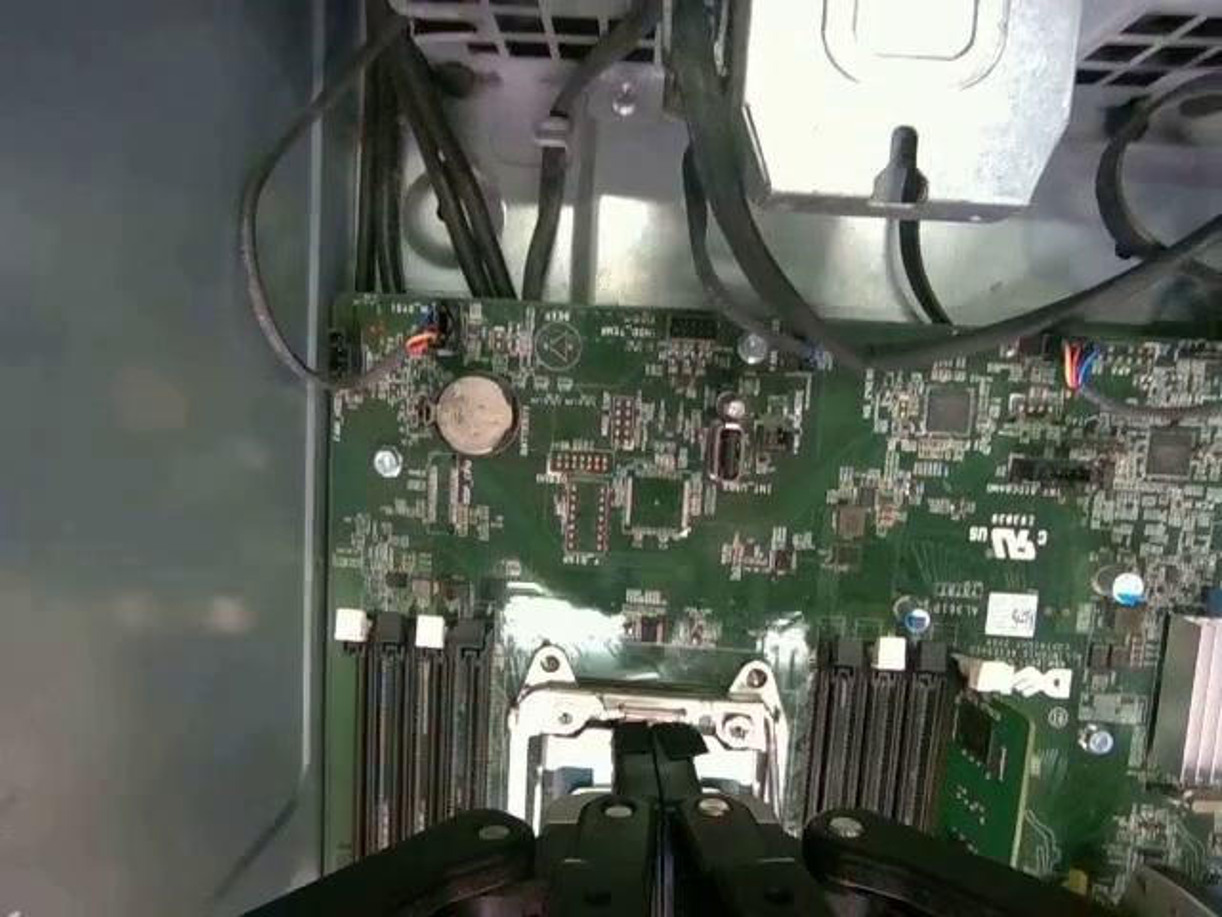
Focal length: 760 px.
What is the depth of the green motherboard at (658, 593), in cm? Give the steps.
Real span ≈ 23.2 cm
Opposite edges: (329, 580), (1198, 615)
Apparent span = √((1198 - 329)² + (615 - 580)²) = 870 px
Depth = focal length · real span / apparent span = 760 · 23.2 / 870 = 20.3 cm
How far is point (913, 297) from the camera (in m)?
0.205
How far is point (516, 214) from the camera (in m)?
0.211
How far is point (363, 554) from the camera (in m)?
0.206
